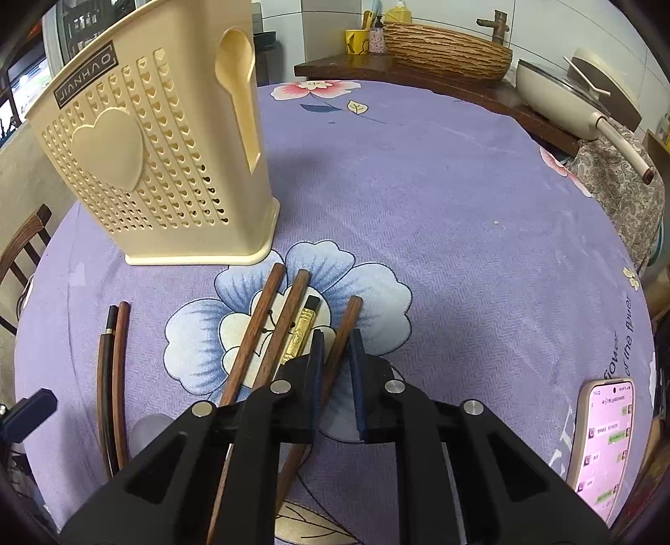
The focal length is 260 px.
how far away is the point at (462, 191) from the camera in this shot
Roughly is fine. 7 inches.
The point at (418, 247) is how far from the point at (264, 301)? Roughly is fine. 4 inches.
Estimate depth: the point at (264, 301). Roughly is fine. 5 inches.
